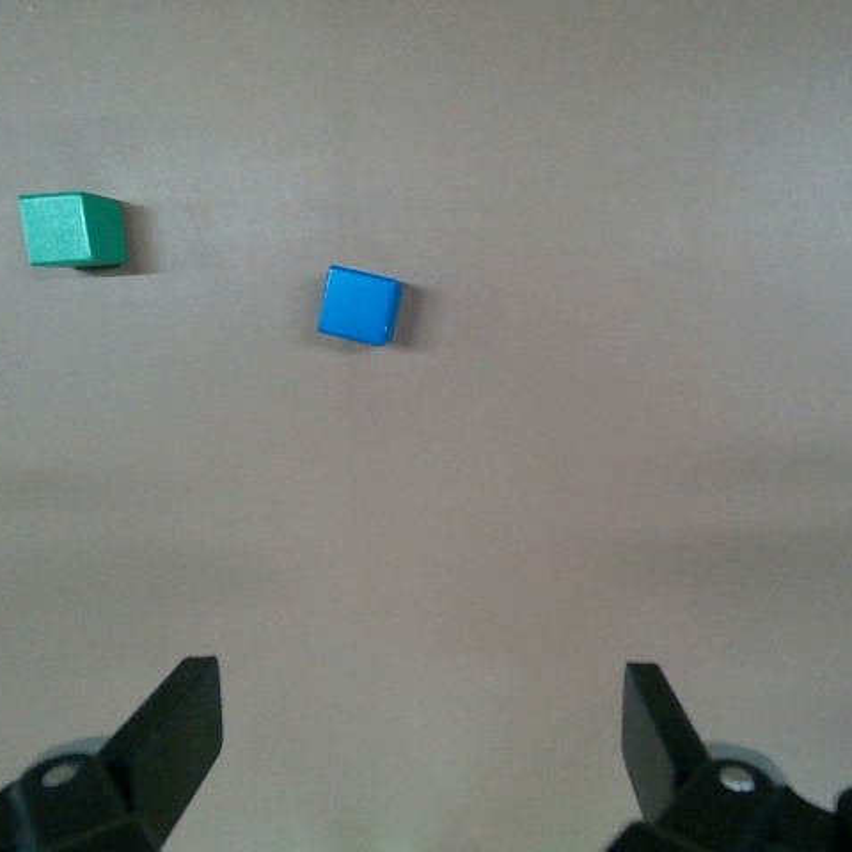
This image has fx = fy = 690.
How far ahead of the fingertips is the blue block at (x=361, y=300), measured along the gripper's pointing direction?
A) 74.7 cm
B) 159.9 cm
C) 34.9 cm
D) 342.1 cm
C) 34.9 cm
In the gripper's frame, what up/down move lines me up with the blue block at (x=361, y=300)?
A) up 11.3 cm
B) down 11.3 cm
A) up 11.3 cm
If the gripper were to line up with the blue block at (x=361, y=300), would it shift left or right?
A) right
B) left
B) left
